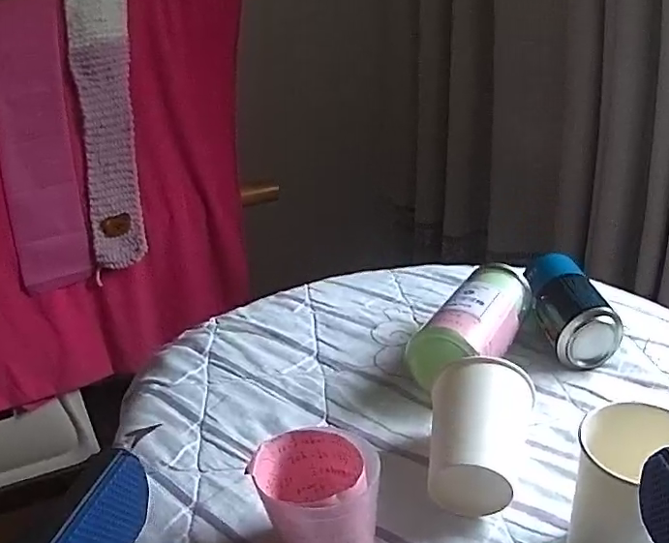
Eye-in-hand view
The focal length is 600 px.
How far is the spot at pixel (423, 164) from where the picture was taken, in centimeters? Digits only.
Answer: 145.4
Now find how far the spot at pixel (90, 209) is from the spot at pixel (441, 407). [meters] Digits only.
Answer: 0.929
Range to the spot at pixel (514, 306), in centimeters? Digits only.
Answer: 49.8
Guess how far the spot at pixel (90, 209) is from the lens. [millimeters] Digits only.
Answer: 1096
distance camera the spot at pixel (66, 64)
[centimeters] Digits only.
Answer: 101.0
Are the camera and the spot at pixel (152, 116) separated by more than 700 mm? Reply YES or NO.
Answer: YES
